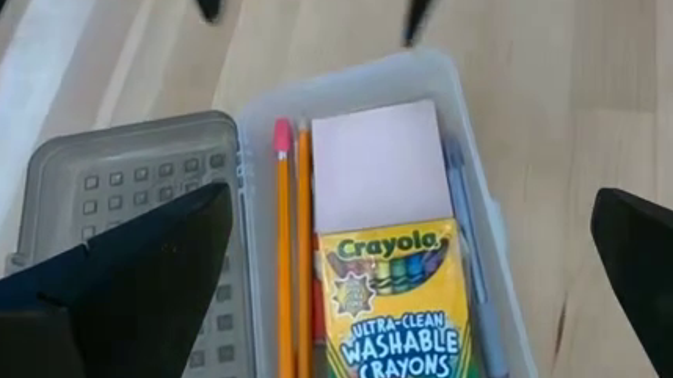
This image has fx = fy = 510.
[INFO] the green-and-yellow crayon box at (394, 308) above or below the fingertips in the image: Below.
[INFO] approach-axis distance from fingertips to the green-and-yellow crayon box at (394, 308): 10.3cm.
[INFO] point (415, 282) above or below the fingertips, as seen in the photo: Below.
